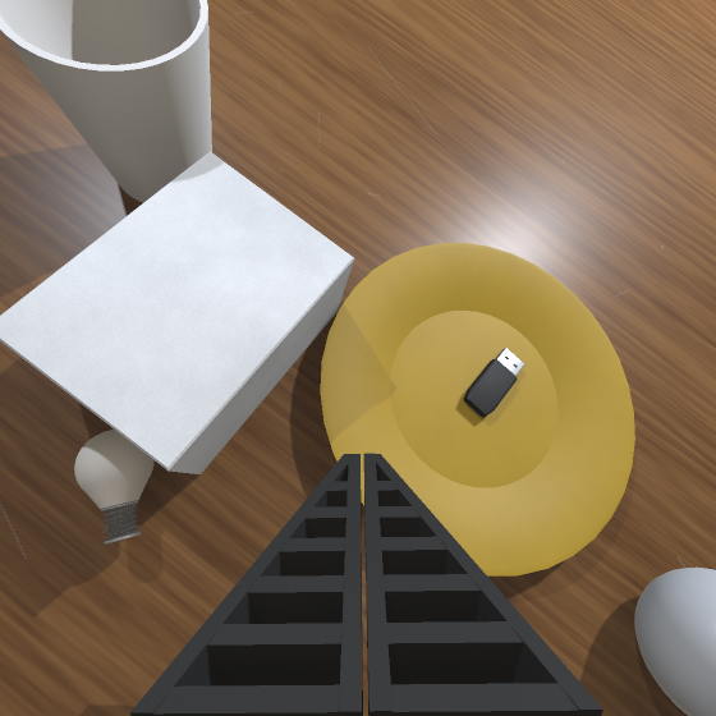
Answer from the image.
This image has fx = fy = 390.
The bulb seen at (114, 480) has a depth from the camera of 15.8cm.
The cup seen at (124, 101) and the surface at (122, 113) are 0.7cm apart.
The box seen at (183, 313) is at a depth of 15.0cm.
